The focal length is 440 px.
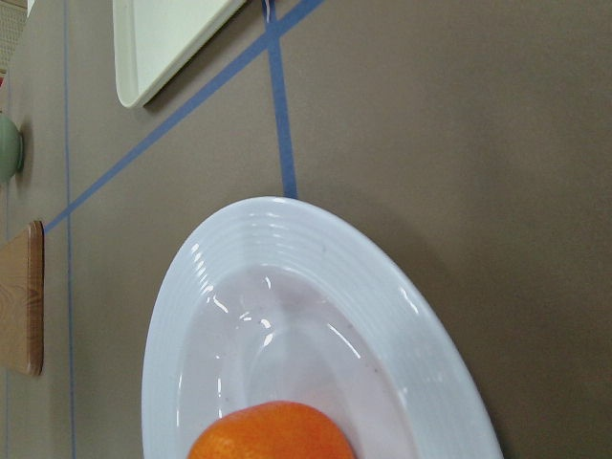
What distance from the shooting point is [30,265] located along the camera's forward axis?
0.62 metres

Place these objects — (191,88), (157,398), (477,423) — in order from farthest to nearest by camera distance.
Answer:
(191,88) > (157,398) > (477,423)

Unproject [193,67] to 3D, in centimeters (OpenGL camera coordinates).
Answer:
(-8.0, 11.4, -31.3)

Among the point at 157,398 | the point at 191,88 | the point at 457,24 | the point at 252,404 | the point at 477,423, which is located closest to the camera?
the point at 477,423

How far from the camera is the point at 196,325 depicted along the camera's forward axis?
243mm

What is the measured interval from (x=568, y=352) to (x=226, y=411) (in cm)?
17.5

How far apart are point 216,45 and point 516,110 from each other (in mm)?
209

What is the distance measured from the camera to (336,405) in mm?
191

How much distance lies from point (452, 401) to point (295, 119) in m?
0.16

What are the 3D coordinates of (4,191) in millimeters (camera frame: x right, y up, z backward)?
(-605, 73, -880)

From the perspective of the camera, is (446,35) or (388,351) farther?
(446,35)

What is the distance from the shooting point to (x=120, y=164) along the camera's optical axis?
16.26 inches

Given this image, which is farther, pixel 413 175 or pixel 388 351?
pixel 413 175

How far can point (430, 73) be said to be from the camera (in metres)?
0.17

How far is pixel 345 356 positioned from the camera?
0.19 metres

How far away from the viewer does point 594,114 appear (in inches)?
5.13

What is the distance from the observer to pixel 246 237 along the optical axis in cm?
20.2

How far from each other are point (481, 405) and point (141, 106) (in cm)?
33.8

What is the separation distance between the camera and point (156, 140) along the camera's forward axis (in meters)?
0.36

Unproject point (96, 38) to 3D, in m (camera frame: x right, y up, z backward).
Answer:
(-0.230, 0.206, -0.481)

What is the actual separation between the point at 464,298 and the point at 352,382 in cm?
6.0

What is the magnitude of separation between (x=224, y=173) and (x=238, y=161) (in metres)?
0.02

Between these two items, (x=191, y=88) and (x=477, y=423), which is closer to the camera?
(x=477, y=423)
